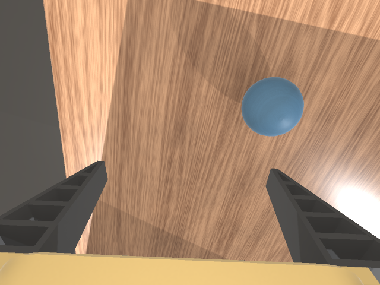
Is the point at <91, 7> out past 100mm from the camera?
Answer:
yes
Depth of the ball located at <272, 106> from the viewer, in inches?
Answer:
It's 7.2in away.
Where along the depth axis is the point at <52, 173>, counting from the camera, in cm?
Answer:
Maybe 112.3cm.
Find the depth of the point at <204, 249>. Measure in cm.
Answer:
Depth: 36.5cm.
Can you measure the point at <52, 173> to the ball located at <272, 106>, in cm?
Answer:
I get 124.2cm.
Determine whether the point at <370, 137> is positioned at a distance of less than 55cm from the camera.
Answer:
yes
